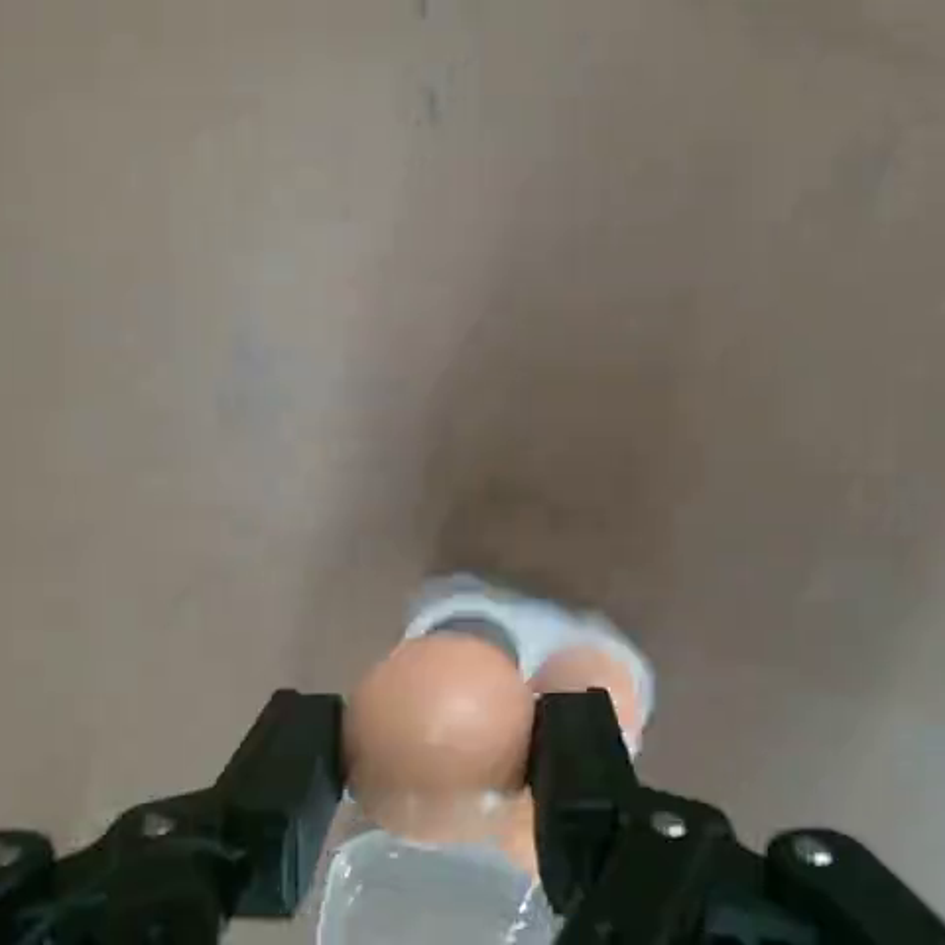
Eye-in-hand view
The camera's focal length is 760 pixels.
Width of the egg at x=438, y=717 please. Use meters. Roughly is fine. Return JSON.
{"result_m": 0.03}

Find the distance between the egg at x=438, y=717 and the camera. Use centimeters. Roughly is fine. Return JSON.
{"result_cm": 12}

